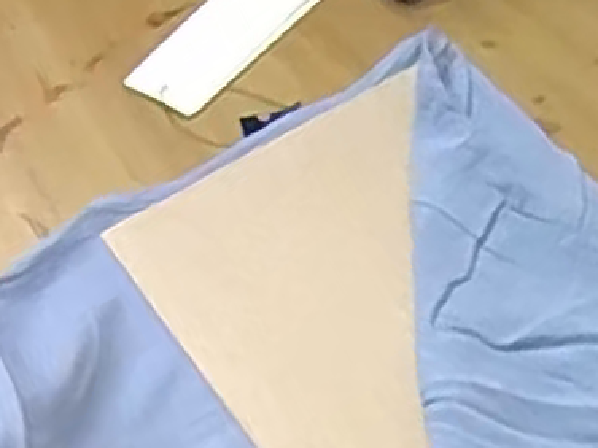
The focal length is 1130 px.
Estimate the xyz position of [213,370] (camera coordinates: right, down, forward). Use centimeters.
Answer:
(-3.6, 6.2, 47.7)

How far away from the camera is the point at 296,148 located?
547 millimetres

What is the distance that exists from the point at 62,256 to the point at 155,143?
8.8 centimetres

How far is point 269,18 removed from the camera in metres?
0.611

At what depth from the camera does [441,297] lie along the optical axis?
479 millimetres

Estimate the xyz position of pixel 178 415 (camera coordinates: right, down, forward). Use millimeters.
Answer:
(-48, 76, 452)

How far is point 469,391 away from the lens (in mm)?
446

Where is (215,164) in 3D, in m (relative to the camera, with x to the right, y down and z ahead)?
(-0.041, -0.029, 0.548)

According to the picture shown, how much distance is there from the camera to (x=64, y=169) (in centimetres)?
55.8

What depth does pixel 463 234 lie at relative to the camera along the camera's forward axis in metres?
0.501

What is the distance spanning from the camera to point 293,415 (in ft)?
1.525

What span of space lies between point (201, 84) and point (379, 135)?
103mm

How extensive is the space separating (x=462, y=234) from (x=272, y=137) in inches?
4.38

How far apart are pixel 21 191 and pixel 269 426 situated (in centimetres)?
18.1

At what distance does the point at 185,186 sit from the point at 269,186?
0.042 m

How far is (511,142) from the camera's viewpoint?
531 mm

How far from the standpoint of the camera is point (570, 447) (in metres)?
0.436
